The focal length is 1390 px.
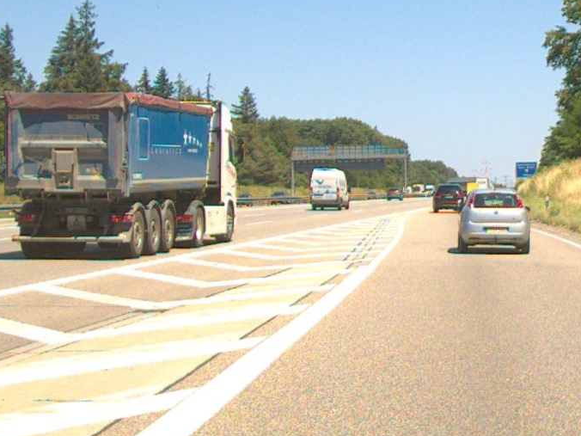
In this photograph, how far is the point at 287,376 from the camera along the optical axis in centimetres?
1175

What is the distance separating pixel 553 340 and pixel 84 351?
15.4 ft

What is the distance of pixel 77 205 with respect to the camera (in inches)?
1144

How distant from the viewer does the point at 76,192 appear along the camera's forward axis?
92.8ft

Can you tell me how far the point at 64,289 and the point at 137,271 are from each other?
409cm

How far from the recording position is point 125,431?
9257mm

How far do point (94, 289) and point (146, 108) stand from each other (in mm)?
9263

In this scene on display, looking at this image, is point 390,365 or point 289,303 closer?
point 390,365

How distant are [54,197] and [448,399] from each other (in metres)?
19.2

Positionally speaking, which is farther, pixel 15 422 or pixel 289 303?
pixel 289 303

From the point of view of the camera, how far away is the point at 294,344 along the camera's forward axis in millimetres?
14017

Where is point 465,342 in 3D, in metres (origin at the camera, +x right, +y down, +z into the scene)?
(1.76, 1.21, 14.04)

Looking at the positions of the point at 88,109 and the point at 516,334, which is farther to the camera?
the point at 88,109

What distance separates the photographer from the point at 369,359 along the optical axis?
12.8 meters

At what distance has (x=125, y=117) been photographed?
2922 centimetres

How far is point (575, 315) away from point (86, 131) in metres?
13.8

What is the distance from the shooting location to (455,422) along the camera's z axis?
9.26 m

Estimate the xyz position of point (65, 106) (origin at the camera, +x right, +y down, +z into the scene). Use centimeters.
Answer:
(-434, -210, 2822)

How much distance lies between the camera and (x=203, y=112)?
37.8 metres

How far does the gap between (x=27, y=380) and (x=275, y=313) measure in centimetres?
632

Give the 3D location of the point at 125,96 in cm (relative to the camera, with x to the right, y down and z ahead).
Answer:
(-331, -235, 2911)

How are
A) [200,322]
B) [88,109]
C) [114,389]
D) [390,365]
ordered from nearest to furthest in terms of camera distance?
[114,389] < [390,365] < [200,322] < [88,109]

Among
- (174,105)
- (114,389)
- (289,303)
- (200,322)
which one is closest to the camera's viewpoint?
(114,389)
